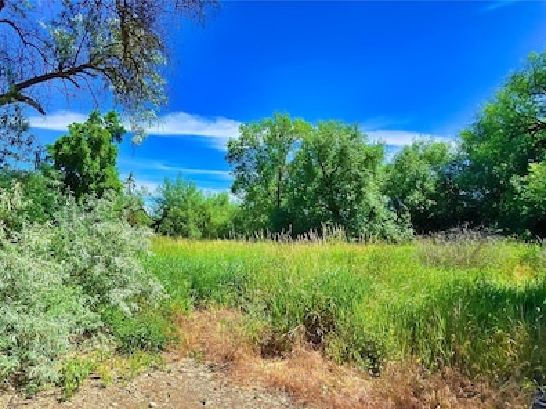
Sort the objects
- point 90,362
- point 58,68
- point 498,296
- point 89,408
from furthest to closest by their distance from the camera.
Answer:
point 58,68 > point 498,296 > point 90,362 > point 89,408

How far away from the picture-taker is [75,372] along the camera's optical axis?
9.95 ft

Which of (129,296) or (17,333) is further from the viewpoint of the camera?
(129,296)

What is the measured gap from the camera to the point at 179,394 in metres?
3.06

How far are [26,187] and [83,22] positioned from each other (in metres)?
3.32

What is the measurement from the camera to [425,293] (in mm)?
4134

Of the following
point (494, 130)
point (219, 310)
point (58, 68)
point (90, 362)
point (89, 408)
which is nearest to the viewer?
point (89, 408)

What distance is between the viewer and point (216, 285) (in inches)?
213

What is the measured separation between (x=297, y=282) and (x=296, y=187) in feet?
64.4

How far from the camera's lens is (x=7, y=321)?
110 inches

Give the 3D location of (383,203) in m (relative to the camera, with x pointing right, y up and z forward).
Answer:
(5.92, 0.04, 22.22)

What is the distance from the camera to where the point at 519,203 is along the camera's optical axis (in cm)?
1748

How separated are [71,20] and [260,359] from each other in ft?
21.0

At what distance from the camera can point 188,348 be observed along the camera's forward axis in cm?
391

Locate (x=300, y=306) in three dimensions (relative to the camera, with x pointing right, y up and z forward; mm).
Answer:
(264, -1073, 4106)

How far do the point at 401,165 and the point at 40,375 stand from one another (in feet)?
80.3

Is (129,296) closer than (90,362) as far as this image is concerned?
No

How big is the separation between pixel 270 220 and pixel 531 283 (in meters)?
19.5

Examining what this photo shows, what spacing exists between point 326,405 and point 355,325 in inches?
37.1

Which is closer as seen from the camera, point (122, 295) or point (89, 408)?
point (89, 408)

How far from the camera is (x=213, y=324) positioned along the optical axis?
441cm

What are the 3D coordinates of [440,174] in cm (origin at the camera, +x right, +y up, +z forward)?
(936, 171, 2356)

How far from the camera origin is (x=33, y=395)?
112 inches
